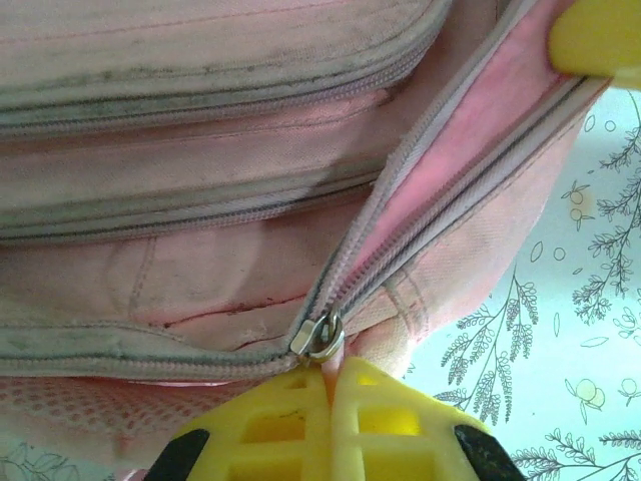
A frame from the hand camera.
**Question:** Which sits further from the lens, point <610, 407> or point <401, 153>?
**Answer:** point <610, 407>

**Question:** Of the two, point <437, 263> and point <597, 390>, which is closest to the camera?
**Answer:** point <437, 263>

**Question:** depth from camera for point <532, 22>
Measure in mm.
**Answer:** 117

**Question:** Which is farther from the spot the photo was taken from, point <356, 341> or point <564, 244>?
**Answer:** point <564, 244>

